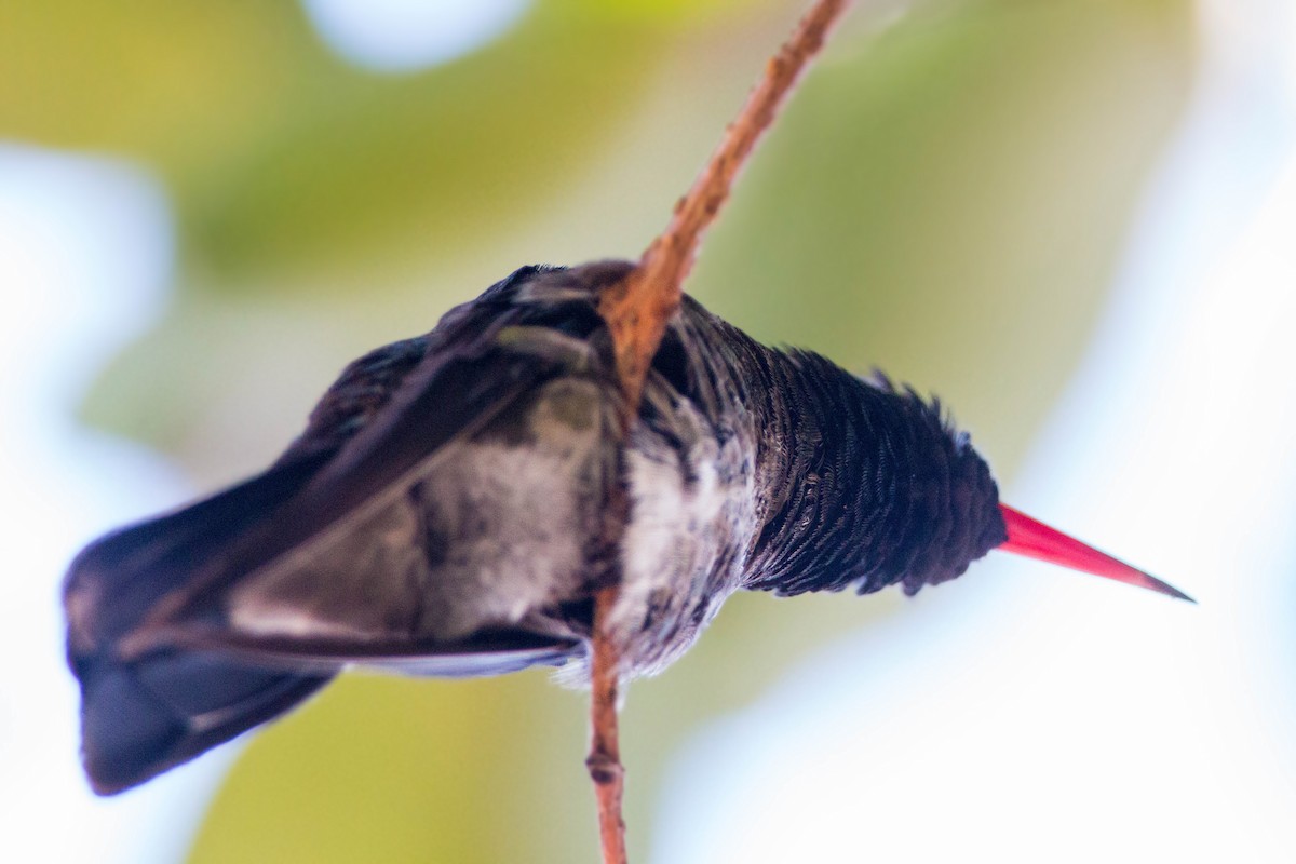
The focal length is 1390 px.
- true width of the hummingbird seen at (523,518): 2.8 centimeters.
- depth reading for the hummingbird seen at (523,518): 10.4 centimeters.
